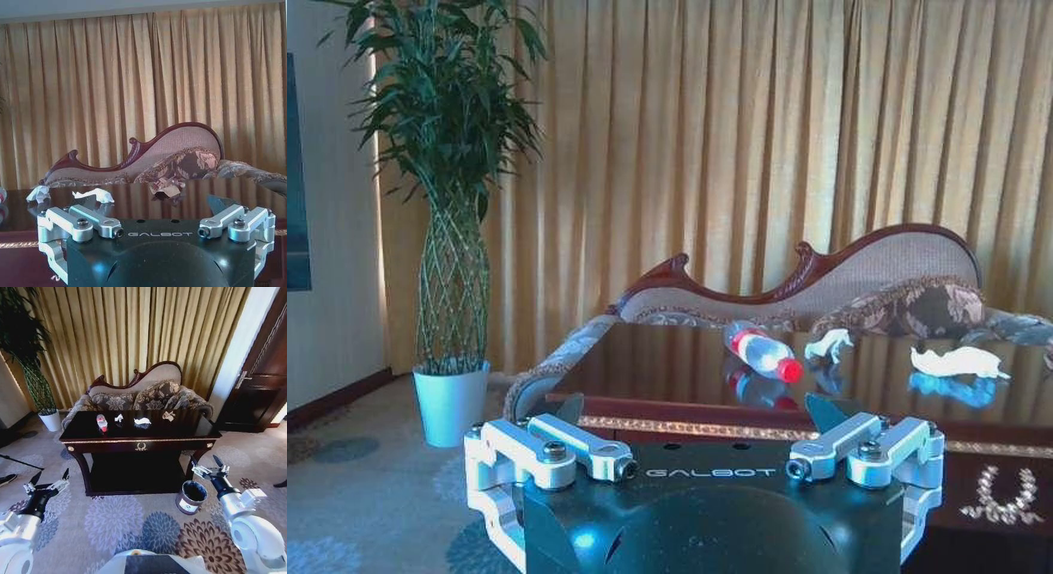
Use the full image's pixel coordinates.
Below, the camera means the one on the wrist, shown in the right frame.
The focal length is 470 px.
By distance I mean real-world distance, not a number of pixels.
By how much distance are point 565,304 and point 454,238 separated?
0.873 meters

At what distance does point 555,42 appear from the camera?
2609mm

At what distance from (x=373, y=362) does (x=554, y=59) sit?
2.060 m

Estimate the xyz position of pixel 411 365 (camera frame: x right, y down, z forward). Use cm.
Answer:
(-160.6, 44.9, 287.6)

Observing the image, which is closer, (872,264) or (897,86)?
(872,264)

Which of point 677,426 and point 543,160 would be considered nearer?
point 677,426

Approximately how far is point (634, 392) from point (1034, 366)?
0.705 meters

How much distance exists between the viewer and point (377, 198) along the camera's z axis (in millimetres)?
2735

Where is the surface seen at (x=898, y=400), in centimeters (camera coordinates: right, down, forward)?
(31.4, 14.9, 64.8)

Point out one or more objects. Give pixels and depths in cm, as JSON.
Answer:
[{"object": "bottle", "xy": [764, 352], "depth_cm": 70.7}]

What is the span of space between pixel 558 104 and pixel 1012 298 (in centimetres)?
280.6

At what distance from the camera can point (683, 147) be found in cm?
265.6

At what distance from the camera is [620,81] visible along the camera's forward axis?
2.622 meters

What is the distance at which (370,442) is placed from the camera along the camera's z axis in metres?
2.131

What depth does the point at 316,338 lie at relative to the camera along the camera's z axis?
2.357m

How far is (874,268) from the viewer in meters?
2.098

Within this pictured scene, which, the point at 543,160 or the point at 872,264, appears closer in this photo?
the point at 872,264

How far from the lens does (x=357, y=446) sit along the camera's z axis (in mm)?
2102
